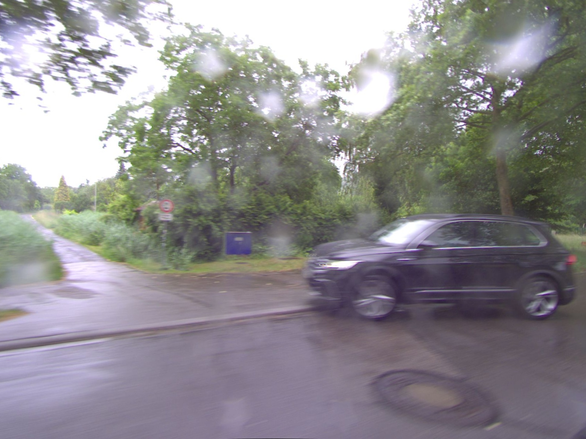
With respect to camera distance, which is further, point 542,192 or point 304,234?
point 542,192

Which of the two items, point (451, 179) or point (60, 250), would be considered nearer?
point (60, 250)

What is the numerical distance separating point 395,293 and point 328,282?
1051 millimetres

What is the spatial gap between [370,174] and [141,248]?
1768cm

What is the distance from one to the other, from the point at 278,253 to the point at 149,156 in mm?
8696

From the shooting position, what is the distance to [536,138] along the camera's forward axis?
23423 millimetres

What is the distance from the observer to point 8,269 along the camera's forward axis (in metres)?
12.0

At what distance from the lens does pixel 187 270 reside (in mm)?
15003

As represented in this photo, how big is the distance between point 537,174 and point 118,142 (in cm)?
3172

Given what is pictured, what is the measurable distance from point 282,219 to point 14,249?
12.5m

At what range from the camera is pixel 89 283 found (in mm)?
11464

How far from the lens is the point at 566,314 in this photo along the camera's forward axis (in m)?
6.07

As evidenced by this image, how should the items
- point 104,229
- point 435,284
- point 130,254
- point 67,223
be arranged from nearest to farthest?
point 435,284 < point 130,254 < point 104,229 < point 67,223

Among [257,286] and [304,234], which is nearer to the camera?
[257,286]

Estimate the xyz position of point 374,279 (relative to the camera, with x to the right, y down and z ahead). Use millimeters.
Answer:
(1213, 872, 5493)

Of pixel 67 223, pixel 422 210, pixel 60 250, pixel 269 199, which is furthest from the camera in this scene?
pixel 67 223

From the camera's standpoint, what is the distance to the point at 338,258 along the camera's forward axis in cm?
560

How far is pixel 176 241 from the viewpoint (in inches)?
769

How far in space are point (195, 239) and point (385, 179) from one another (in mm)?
16261

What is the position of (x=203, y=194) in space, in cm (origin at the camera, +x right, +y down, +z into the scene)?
(-460, -125, 1828)

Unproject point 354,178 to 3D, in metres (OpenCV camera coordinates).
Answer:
(4.93, -3.21, 29.45)

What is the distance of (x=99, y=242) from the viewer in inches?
983

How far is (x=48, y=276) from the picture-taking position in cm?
1271
